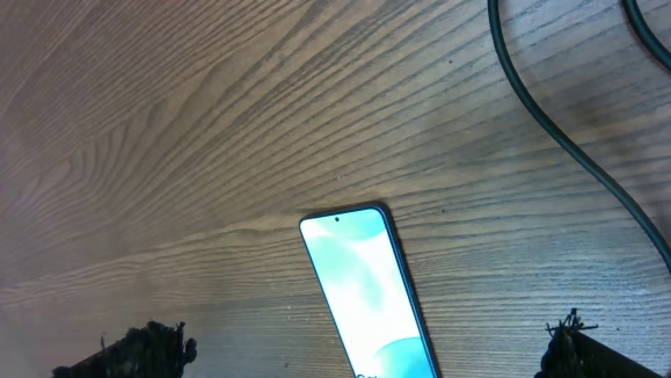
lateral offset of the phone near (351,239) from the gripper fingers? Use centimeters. Around 1.2 centimeters left.
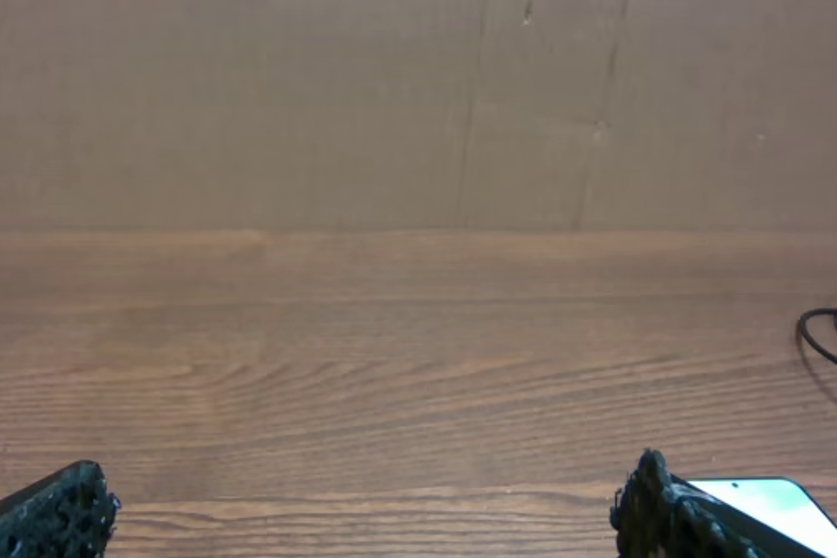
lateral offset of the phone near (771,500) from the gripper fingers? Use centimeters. Around 21.8 centimeters right.
